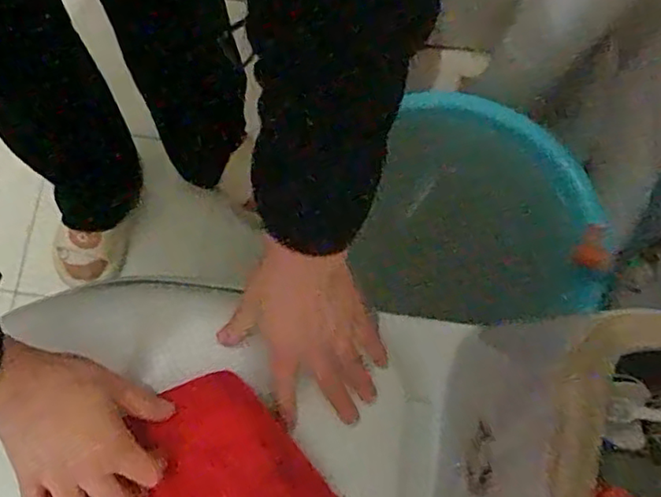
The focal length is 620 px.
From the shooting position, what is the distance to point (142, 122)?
92.1 centimetres

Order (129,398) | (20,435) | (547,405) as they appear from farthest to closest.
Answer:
(547,405) → (129,398) → (20,435)

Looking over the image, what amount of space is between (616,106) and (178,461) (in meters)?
0.711

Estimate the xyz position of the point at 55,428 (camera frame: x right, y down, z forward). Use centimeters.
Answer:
(-18.0, 11.8, 39.1)

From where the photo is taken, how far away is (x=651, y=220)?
0.824 meters

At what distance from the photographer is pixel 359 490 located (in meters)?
0.530

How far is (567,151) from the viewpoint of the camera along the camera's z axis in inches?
36.19

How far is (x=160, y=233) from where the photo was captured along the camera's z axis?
102.9 cm

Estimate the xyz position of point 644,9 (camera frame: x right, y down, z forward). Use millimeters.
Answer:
(370, -282, 761)

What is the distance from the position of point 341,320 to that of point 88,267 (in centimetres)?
64.1

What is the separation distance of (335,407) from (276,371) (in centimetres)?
6.2

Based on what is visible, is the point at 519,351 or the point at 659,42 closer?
the point at 519,351

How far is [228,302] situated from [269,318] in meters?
0.108

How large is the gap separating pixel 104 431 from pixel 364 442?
0.741 ft

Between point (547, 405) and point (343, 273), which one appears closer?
point (343, 273)

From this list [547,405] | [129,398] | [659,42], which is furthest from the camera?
[659,42]

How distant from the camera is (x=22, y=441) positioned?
39.2 cm

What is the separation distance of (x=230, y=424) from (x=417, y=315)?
0.702 ft

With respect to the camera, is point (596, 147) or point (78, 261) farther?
point (78, 261)

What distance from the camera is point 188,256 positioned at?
1.039 m

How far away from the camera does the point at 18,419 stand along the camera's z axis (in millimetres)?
379

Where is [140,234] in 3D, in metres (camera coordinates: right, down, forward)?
(-0.320, -0.023, 1.016)

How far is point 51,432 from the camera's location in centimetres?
39.2
